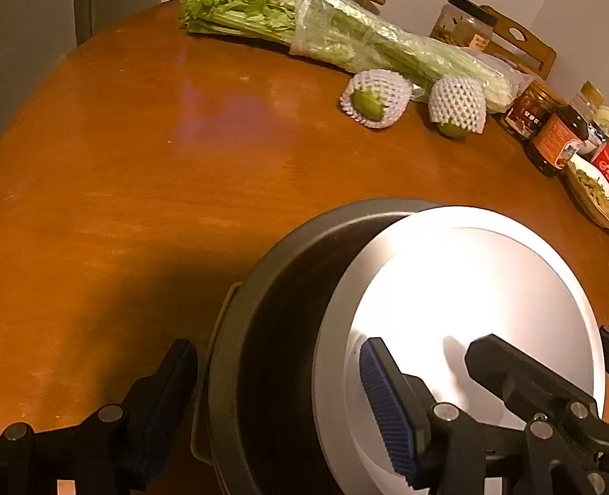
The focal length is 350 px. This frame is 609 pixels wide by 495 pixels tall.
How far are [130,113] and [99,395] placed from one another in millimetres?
203

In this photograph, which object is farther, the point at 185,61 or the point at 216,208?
the point at 185,61

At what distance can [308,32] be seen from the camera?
30.6 centimetres

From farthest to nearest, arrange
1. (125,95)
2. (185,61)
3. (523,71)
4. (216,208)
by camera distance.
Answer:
(523,71) > (185,61) > (125,95) > (216,208)

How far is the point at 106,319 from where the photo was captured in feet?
0.465

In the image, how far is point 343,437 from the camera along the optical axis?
7.2cm

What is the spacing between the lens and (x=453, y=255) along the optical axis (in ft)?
0.365

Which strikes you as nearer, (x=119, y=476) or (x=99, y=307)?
(x=119, y=476)

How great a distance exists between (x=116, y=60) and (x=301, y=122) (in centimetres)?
20.0

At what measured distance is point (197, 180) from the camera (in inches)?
8.06

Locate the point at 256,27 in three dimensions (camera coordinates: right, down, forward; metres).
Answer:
(-0.047, -0.232, 0.305)

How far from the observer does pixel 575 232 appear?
1.087ft

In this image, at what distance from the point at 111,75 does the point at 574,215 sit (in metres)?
0.563

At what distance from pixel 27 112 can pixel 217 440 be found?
0.955 feet

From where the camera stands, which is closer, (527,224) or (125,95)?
(125,95)

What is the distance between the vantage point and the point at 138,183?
191mm

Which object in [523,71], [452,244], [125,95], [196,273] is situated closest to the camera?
[452,244]

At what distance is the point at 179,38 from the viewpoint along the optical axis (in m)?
0.318

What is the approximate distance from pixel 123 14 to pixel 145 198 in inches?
37.32

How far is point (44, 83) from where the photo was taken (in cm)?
22.4

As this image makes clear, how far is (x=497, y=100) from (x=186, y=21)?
37.7cm

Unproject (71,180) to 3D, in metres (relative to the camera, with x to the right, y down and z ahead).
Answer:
(-0.146, -0.044, 0.178)

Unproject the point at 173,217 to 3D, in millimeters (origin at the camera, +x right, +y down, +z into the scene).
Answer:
(-74, -17, 185)
